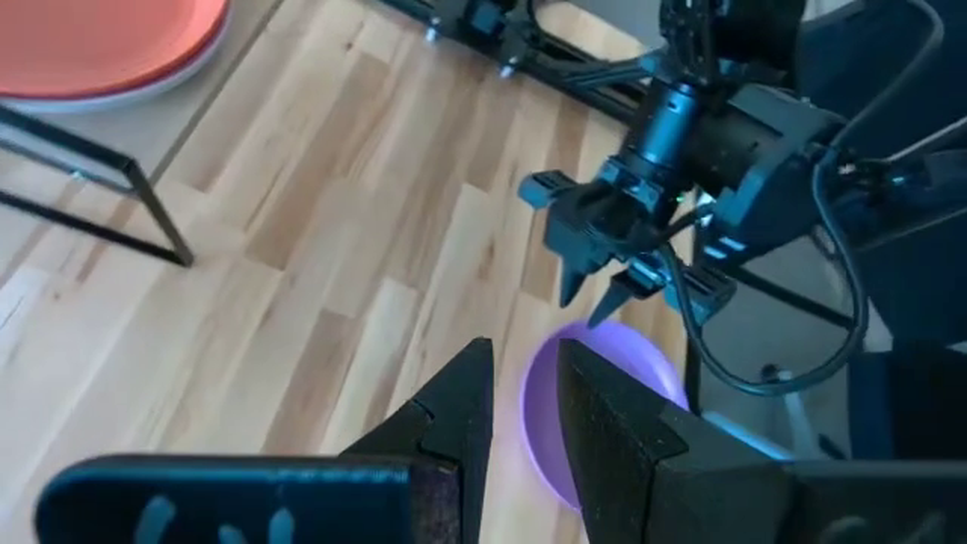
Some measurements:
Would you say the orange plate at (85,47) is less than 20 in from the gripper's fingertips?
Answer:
Yes
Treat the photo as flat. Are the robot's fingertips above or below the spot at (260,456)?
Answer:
Above
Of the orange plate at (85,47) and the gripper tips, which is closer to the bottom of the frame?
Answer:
The gripper tips
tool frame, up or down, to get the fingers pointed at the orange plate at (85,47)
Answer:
Up
